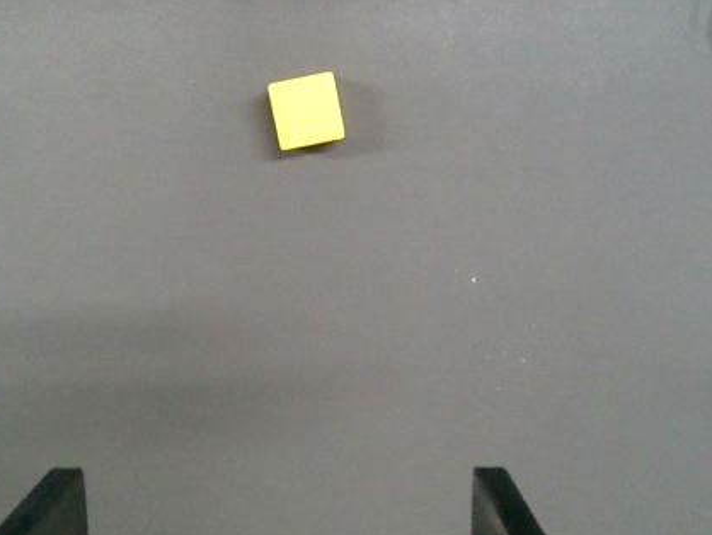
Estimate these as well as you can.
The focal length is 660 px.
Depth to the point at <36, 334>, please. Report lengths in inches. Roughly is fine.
It's about 23in away.
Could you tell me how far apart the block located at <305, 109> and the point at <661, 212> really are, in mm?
Roughly 312mm.
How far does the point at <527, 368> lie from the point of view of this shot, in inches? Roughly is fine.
It's roughly 23in from the lens.
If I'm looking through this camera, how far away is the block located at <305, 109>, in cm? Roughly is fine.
Around 49cm.
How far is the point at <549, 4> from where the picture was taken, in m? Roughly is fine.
Looks like 0.53m.
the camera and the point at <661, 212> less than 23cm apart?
No.
